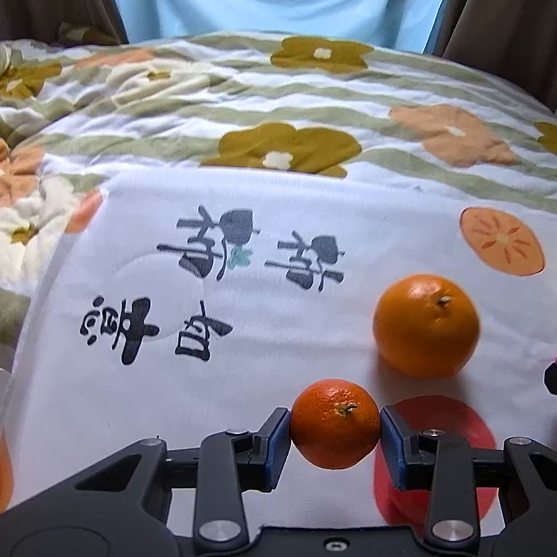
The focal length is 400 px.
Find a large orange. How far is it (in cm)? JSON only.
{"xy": [426, 325], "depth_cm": 19.9}
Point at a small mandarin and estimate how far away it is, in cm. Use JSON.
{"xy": [336, 423], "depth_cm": 13.4}
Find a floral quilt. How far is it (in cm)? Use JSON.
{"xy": [291, 98], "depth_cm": 75.7}
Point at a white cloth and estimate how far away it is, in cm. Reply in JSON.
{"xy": [291, 299], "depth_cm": 24.9}
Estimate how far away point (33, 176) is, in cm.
56.3
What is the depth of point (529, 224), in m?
0.34
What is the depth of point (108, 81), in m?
0.70
